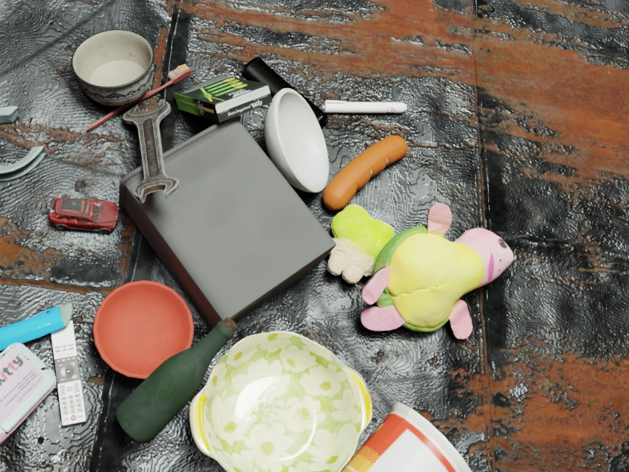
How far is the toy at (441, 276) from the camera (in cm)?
90.8
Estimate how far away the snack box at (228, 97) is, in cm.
94.8
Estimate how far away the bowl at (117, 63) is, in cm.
97.2
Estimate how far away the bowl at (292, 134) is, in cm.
95.2
